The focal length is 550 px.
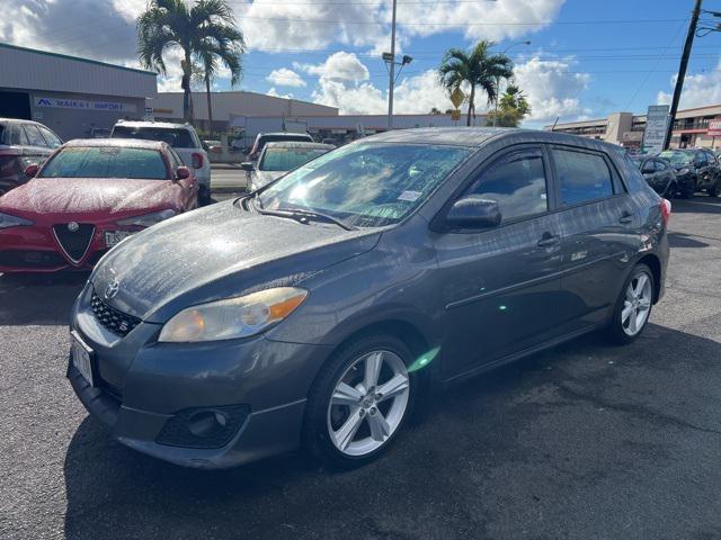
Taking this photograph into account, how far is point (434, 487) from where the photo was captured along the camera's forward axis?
8.90ft

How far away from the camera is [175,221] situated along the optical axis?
360 cm

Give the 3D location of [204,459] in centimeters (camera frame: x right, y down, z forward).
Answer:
(-66, 81, 235)

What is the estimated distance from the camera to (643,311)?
15.8 feet

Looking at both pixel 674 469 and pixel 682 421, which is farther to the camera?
pixel 682 421

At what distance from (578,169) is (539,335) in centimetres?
130

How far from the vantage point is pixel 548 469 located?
2.91m

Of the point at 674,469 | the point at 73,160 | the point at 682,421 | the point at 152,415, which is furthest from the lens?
the point at 73,160

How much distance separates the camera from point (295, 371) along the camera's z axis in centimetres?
244

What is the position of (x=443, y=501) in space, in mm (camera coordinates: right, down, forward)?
(390, 1091, 2611)

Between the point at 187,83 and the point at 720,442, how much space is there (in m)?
27.5

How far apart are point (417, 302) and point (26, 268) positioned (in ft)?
14.3

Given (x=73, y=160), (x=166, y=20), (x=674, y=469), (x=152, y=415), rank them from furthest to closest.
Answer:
1. (x=166, y=20)
2. (x=73, y=160)
3. (x=674, y=469)
4. (x=152, y=415)

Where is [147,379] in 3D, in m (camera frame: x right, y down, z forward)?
(-0.91, 0.47, 2.36)

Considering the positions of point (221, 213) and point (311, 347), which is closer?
point (311, 347)

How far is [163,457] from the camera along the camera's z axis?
2373 mm

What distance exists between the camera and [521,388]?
3.84 metres

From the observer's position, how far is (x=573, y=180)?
13.0 ft

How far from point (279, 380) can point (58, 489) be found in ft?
3.95

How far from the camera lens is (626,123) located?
74.0 metres

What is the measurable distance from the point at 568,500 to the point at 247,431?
157 centimetres

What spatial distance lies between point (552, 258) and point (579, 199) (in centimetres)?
64

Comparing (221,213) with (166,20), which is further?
(166,20)
